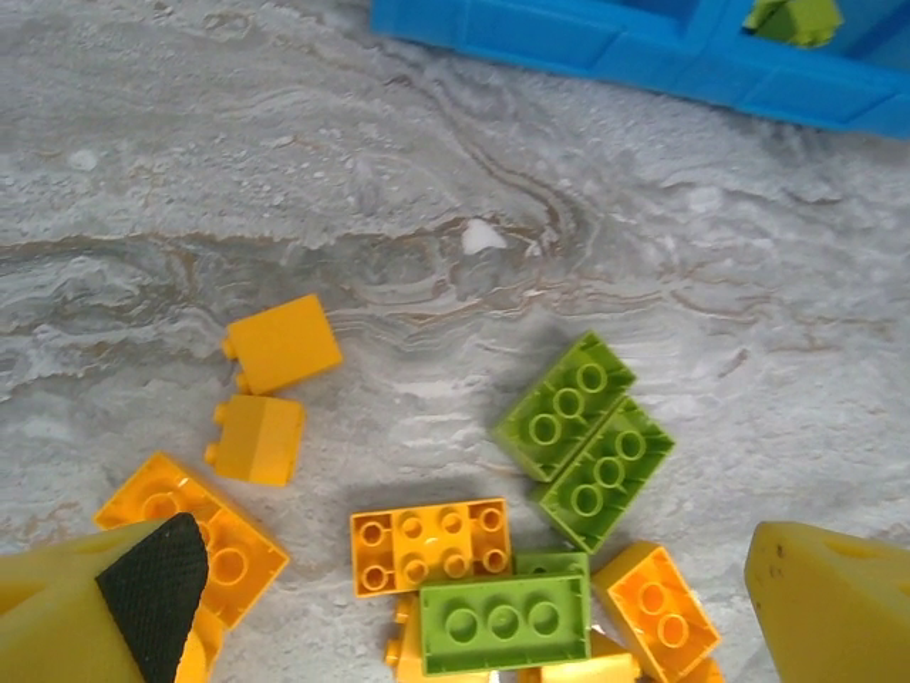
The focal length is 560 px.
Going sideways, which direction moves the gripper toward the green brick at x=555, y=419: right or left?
right
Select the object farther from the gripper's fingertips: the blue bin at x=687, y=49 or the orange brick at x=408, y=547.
the blue bin
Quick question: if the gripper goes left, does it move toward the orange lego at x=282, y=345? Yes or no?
yes
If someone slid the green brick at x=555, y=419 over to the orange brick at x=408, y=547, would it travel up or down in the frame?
down
